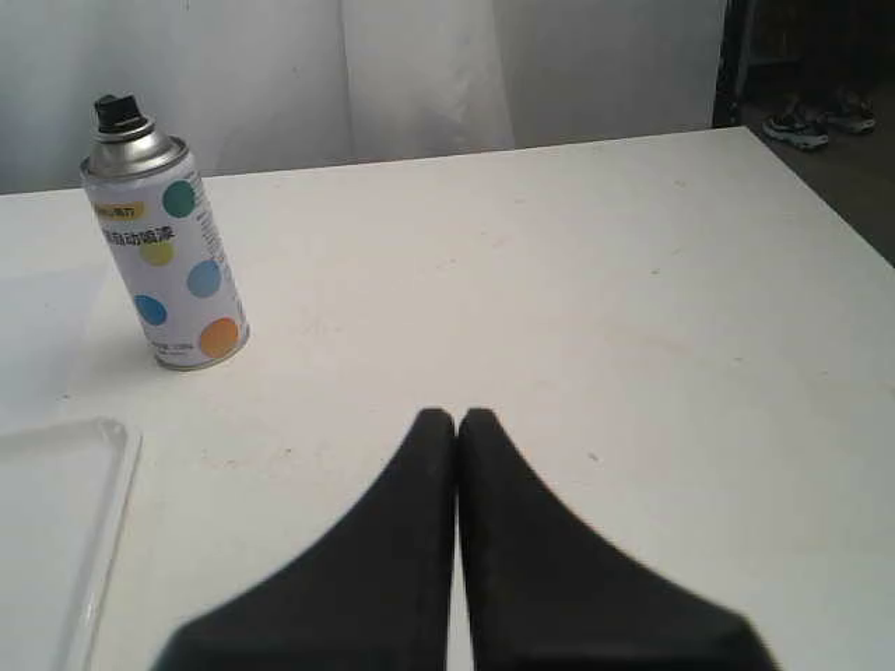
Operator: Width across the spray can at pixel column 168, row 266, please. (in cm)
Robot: 6.0 cm
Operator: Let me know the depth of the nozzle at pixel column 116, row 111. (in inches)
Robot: 14.6 in
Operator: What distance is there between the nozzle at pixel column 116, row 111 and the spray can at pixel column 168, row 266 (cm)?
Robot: 8.8 cm
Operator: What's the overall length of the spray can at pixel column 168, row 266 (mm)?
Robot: 171 mm
